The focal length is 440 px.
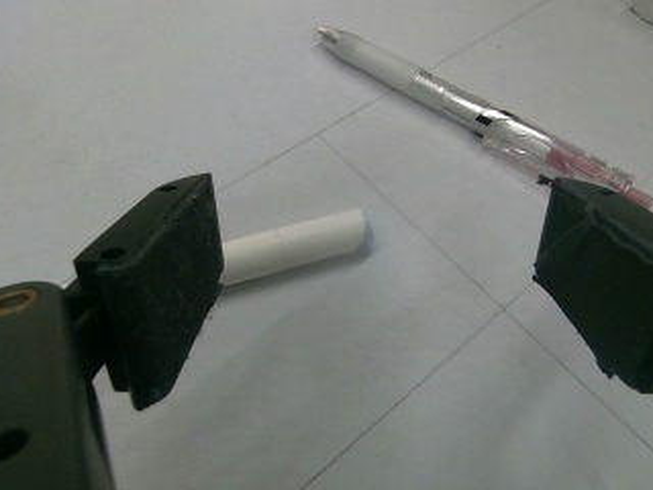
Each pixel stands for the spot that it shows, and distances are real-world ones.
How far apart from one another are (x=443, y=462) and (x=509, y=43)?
0.174 m

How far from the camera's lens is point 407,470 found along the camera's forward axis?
10.9cm

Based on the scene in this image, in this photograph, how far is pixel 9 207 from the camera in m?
0.159

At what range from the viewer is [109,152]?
0.560ft

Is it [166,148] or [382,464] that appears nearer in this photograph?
[382,464]

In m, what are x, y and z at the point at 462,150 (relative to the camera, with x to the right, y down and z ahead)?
(0.051, -0.035, 0.162)

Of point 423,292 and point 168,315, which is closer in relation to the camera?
point 168,315

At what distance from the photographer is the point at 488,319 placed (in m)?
0.128

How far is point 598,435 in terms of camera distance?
0.362 ft

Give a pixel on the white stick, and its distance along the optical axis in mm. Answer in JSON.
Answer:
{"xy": [294, 243], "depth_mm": 135}

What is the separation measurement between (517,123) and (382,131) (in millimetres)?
50

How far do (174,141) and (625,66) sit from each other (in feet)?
0.620

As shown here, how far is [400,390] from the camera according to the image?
0.120 m

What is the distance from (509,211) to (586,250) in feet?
0.220

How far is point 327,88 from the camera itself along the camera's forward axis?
0.183 m

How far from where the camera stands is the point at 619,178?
146mm

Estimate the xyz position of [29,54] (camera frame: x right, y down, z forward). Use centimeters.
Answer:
(-13.2, -8.5, 20.4)

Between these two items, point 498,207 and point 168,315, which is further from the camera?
point 498,207
